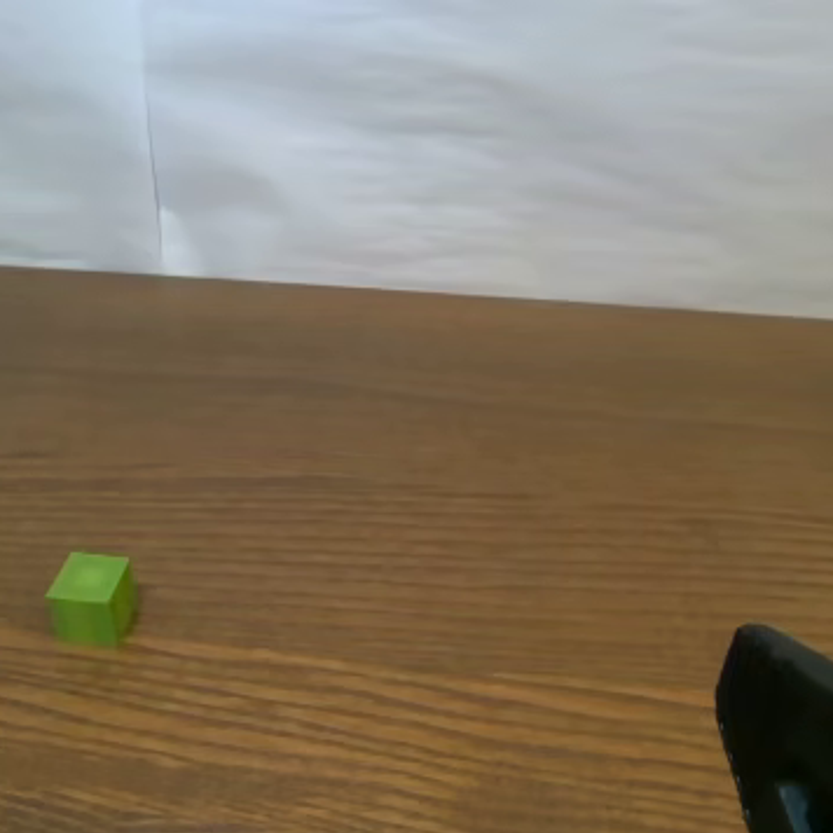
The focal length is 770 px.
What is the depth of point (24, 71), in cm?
58.3
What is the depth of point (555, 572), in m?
0.360
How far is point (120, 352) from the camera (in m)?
0.541
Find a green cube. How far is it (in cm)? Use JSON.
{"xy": [92, 595], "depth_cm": 30.8}
